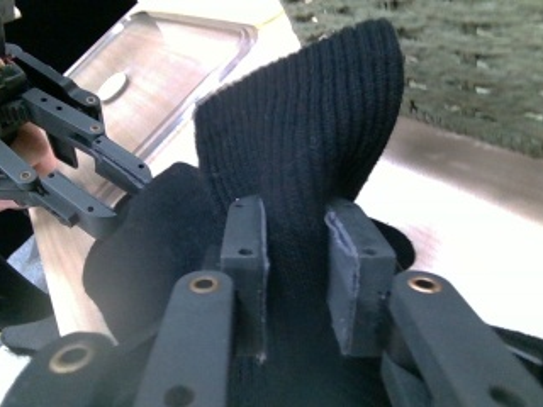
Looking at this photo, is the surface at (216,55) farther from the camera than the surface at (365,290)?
yes
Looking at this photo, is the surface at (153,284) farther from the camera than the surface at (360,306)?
yes
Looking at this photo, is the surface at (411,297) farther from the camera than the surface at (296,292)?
no
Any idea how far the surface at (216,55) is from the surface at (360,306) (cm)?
26.9
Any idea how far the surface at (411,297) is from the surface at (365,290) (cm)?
1.1
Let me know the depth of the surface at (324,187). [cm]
9.7
